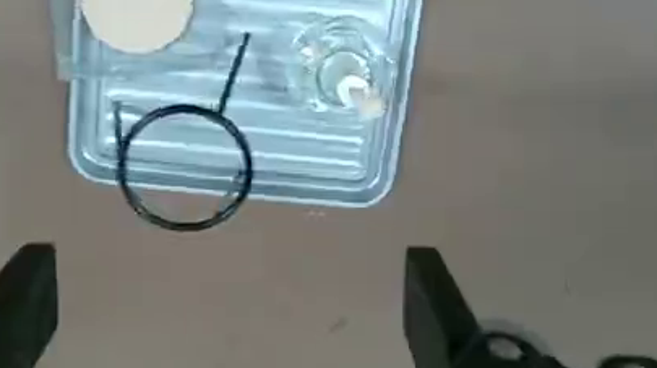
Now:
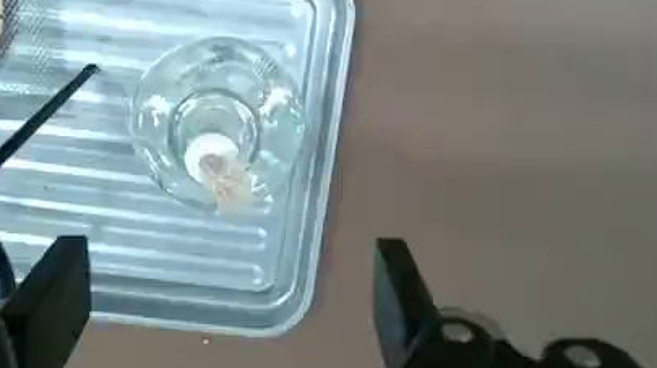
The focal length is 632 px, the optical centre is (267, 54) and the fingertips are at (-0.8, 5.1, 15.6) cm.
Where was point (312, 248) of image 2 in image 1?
[393, 151]
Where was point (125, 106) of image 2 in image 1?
[269, 59]
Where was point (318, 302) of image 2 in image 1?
[396, 184]
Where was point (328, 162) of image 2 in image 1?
[404, 95]
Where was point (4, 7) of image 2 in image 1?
out of view
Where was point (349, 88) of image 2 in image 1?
[419, 43]
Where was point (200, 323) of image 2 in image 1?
[318, 199]
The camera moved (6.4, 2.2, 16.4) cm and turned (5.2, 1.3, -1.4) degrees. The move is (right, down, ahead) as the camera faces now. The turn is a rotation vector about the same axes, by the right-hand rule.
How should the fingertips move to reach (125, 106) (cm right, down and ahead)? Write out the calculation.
In image 1: (269, 59)
Lens distortion: small
With the camera's turn undone = (269, 59) rotated by (-5.2, -1.3, 1.4) degrees = (254, 116)
Shift in x = 254 - 125 = 129 px
Pixels from centre = 254 - 267 = -13 px
Depth = (focal length × move right - pixels from centre × move ahead) / shift = (632 × 6.4 - (-13) × 16.4) / 129 = (4044.8 - (-213.2)) / 129 = 4258 / 129 = 33.0 cm
Right of the camera = (x - centre x) × depth / focal length = (125 - 267) × 33.0 / 632 = -7.4 cm
Down from the camera = (y - centre y) × depth / focal length = (106 - 54) × 33.0 / 632 = 2.7 cm
From the fingertips = (right, down, depth) - fingertips = (-7.4, 2.7, 33.0) - (-0.8, 5.1, 15.6) = (-6.6, -2.4, 17.4) cm
Is that point where the fingertips would close? no
